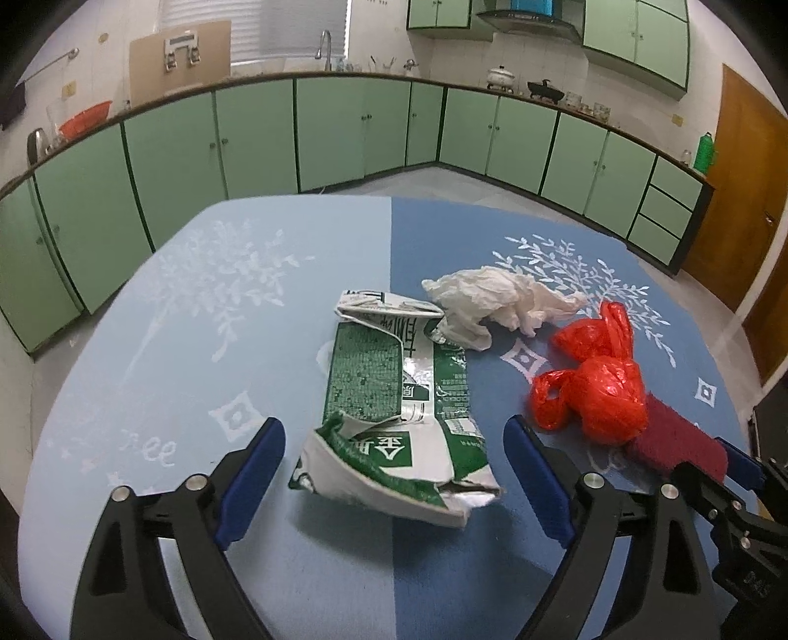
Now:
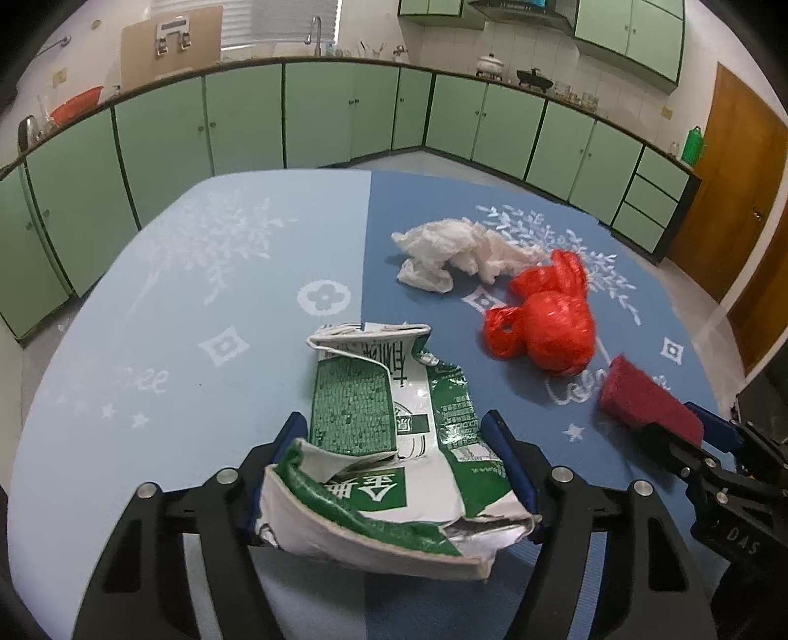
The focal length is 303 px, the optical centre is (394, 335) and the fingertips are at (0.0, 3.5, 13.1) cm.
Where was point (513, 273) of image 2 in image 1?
[554, 323]
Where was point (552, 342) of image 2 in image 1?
[610, 421]
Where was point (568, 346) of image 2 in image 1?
[625, 423]
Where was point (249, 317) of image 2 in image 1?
[262, 377]
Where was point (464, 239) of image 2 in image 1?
[506, 292]
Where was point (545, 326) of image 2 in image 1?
[602, 401]
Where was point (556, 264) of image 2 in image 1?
[605, 320]
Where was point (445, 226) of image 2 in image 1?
[485, 277]
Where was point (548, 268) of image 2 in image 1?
[594, 321]
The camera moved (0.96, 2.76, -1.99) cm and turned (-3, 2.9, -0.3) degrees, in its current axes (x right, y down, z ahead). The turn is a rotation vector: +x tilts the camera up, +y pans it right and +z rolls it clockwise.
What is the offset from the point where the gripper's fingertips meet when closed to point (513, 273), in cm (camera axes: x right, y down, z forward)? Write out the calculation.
Match in image 1: (554, 323)
Lens distortion: too large to triangulate
Depth ~ 20.6 cm
Right of the camera ~ 8.7 cm
Down from the camera ~ -4.5 cm
Offset = (right, down, depth) - fingertips = (8.7, -4.5, 20.6) - (0.0, 3.5, 13.1) = (8.7, -8.0, 7.5) cm
Between the fingers? no
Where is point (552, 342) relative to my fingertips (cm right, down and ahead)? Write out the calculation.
Match in image 1: (610, 421)
Lens distortion: too large to triangulate
Depth ~ 13.5 cm
Right of the camera ~ 7.8 cm
Down from the camera ~ 0.4 cm
Offset = (right, down, depth) - fingertips = (7.8, 0.4, 13.5) - (0.0, 3.5, 13.1) = (7.8, -3.1, 0.4) cm
Between the fingers? no
